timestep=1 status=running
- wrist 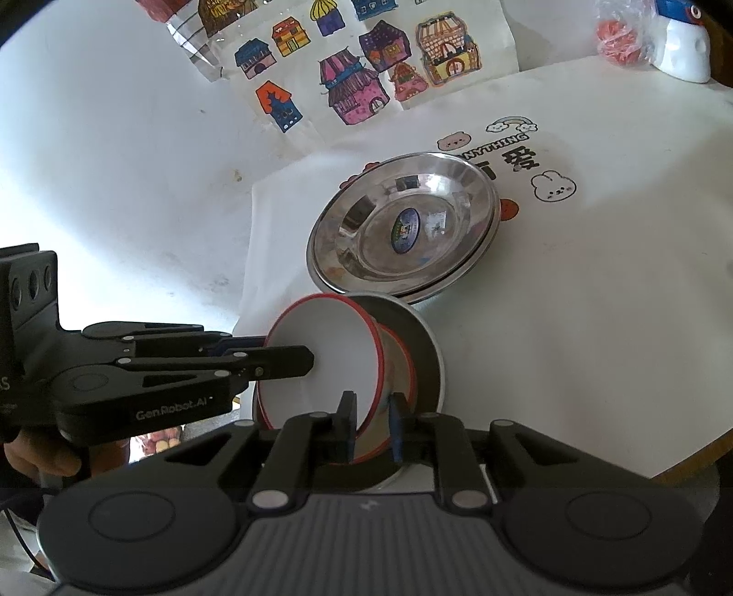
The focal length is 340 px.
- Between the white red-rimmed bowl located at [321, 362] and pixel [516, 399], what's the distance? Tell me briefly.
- Somewhere around 117 millimetres.
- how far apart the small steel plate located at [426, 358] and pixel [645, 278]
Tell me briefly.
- It's about 169 millimetres.
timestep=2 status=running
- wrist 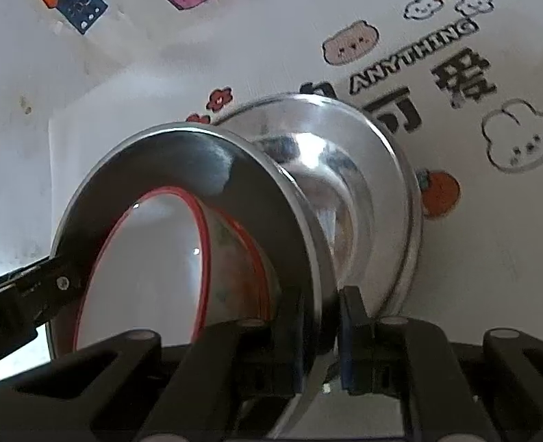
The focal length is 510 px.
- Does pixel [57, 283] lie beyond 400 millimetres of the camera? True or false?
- false
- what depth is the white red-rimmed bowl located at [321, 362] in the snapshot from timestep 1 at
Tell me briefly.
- Its depth is about 181 millimetres.
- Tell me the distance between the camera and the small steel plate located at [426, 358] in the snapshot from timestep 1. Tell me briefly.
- Approximately 167 millimetres.
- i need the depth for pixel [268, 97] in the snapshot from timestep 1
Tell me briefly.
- Looks like 374 millimetres.
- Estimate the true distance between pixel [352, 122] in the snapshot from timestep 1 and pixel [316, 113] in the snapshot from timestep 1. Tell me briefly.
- About 52 millimetres.
